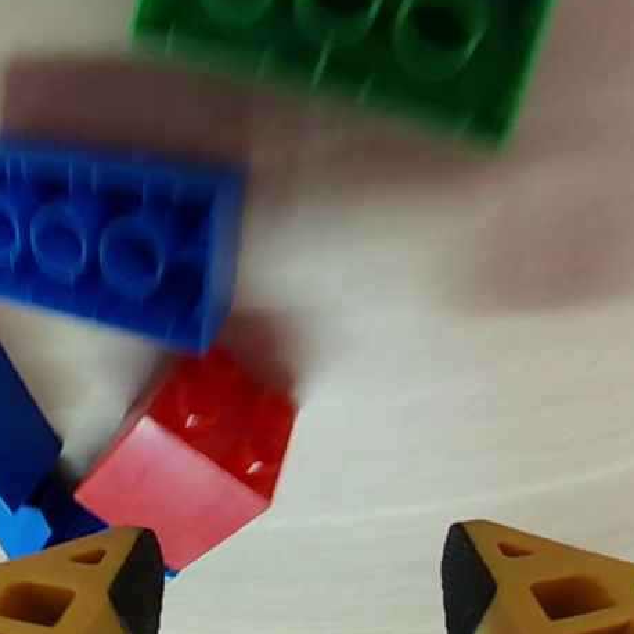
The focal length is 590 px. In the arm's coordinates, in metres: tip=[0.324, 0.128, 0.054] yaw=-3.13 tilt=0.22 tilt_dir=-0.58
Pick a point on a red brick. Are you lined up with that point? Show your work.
Red brick: pixel (193, 468)
Going straight down, the gripper lands at: (339, 405)
Gap right in the picture ≈ -0.026 m
Gap up in the picture ≈ 0.002 m
Picture right, in the arm's axes = (cos(yaw), sin(yaw)) = (cos(-3.13), sin(-3.13)) = (-1.000, -0.012)
Picture up, in the arm's axes = (-sin(yaw), cos(yaw)) = (0.012, -1.000)
Move = gap right · picture right + gap up · picture up = -0.026 · (-1.000, -0.012) + 0.002 · (0.012, -1.000) = (0.026, -0.002) m
Target = tip + move = (0.324, 0.128) + (0.026, -0.002) = (0.350, 0.126) m
Distance to move = √(0.026² + (-0.002)²) = 0.026 m
Lined up (within 0.02 m)? 0.026 ≥ 0.02, so no
